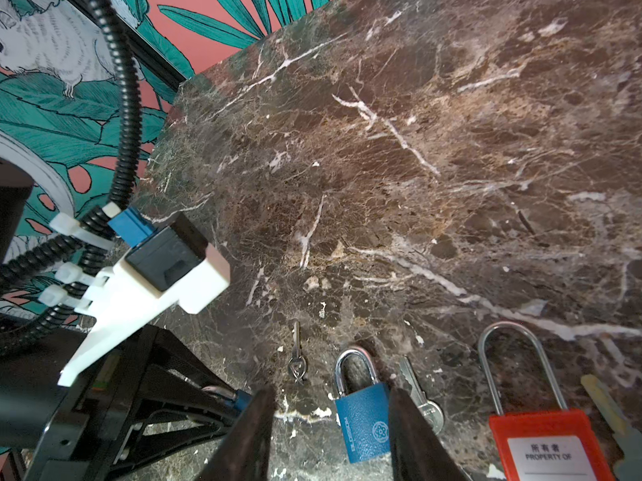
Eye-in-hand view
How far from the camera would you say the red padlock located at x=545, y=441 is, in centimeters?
11 cm
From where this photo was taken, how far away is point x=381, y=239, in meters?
0.22 m
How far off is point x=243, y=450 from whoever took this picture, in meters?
0.06 m
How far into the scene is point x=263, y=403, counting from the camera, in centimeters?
8 cm
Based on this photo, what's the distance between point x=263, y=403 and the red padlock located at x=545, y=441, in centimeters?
13 cm
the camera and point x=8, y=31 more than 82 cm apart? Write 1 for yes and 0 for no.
0
